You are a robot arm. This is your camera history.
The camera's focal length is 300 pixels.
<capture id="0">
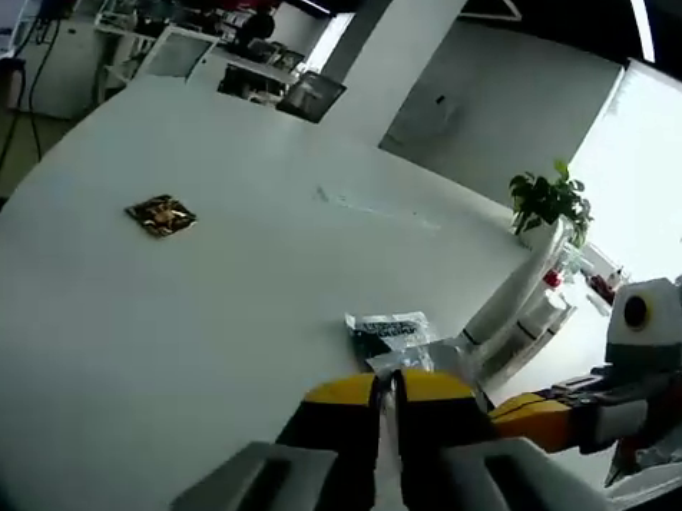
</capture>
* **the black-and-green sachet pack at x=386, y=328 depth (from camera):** 1 foot
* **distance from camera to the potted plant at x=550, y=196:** 3 feet
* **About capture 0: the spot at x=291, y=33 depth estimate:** 15 feet
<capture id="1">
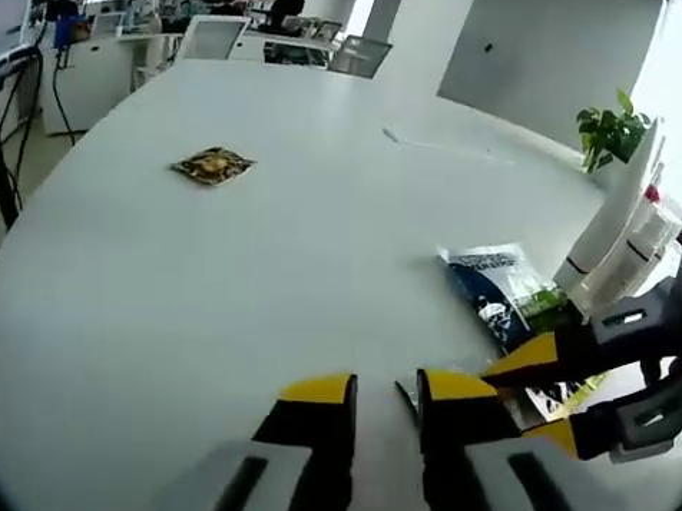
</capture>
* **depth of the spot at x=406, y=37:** 7 feet
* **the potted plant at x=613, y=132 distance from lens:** 2 feet
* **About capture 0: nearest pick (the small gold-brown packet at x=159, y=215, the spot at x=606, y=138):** the small gold-brown packet at x=159, y=215
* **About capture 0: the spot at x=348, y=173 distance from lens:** 2 feet
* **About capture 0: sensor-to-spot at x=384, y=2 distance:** 7 feet
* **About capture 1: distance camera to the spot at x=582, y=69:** 5 feet
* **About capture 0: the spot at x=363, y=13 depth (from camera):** 8 feet
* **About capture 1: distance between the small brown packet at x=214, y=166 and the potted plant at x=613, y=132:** 4 feet
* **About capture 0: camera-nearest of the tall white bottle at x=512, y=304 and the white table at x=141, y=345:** the white table
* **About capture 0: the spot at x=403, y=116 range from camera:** 11 feet
